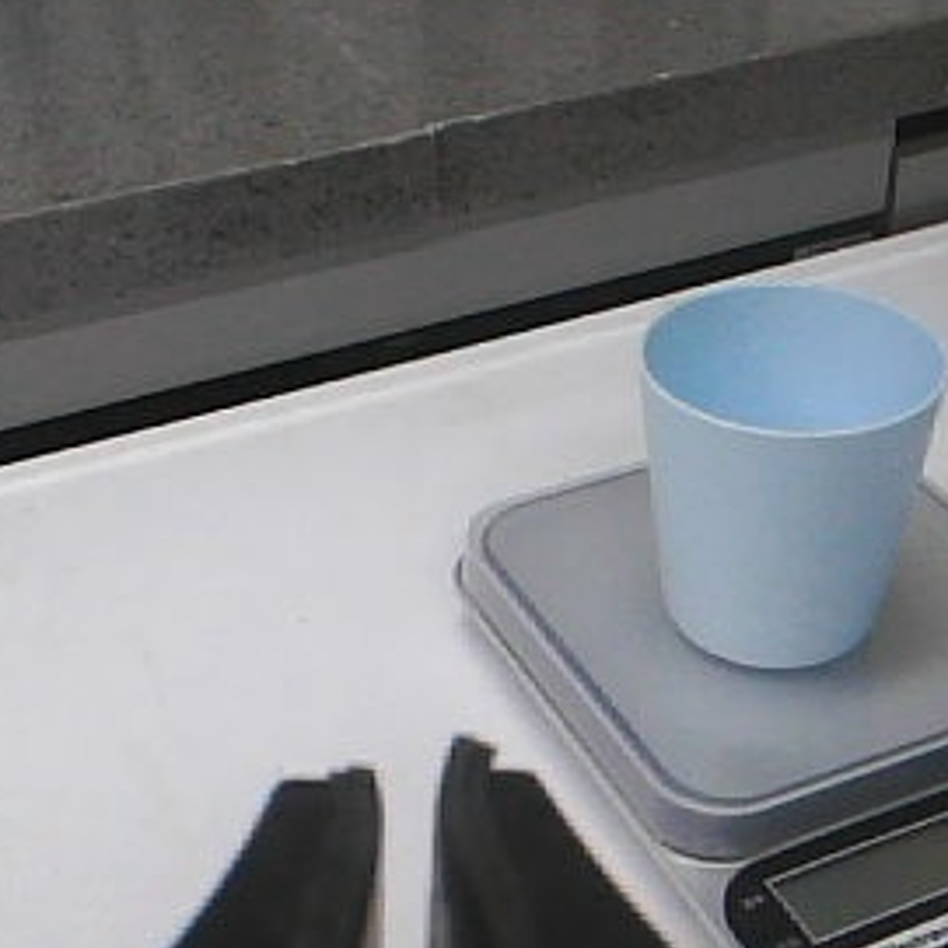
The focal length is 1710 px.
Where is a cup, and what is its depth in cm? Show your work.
Pixel: (788, 393)
Endpoints: (714, 653), (815, 289)
Apparent span = √((815 − 714)² + (653 − 289)²) = 378 px
Physical span ≈ 10.0 cm
Distance from the camera = focal length × physical span ÷ apparent span = 1710 × 10.0 ÷ 378 = 45.2 cm
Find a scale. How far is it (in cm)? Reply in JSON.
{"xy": [904, 820], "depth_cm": 42.9}
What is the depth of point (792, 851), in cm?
42.3
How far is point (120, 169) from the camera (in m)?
0.61
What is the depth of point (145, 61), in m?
0.70
